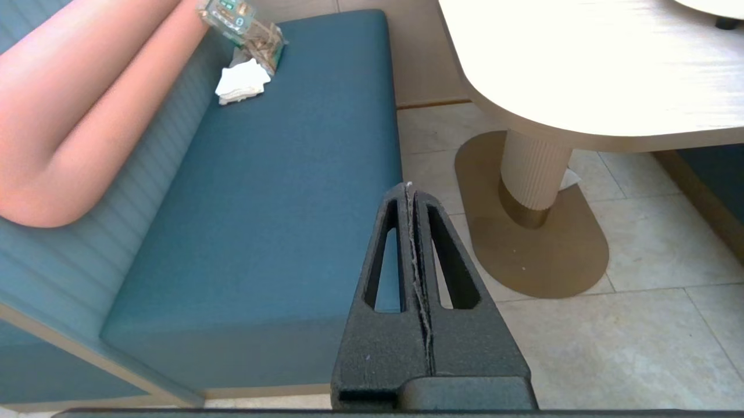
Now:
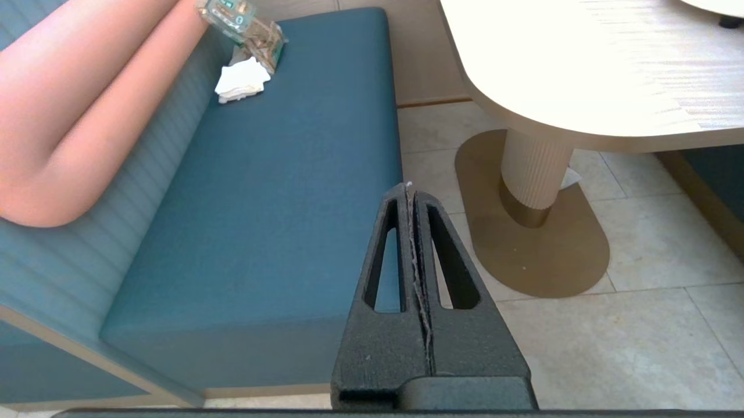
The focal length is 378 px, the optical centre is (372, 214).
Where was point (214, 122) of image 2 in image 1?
[214, 124]
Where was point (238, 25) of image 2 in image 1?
[238, 27]
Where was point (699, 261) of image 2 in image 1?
[698, 262]
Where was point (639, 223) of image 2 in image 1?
[638, 223]
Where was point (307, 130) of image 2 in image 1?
[307, 131]
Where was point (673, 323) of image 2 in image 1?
[672, 323]
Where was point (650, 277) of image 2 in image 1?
[649, 277]
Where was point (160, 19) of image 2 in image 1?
[161, 21]
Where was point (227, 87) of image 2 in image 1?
[227, 88]
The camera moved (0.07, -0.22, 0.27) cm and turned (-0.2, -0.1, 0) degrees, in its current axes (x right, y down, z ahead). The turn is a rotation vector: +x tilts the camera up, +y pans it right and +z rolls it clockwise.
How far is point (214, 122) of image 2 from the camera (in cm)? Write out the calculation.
In image 1: (214, 124)
Lens distortion: small
Corrected for the turn = (214, 124) rotated by (0.2, 0.1, 0) degrees = (215, 123)
Disparity in x = 215 − 214 = 1 px, too small to triangulate
Depth ≈ 98.0 cm
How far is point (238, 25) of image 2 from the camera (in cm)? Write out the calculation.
In image 1: (238, 27)
Lens distortion: small
Corrected for the turn = (238, 27) rotated by (0.2, 0.1, 0) degrees = (239, 25)
Disparity in x = 239 − 238 = 1 px, too small to triangulate
Depth ≈ 105.2 cm
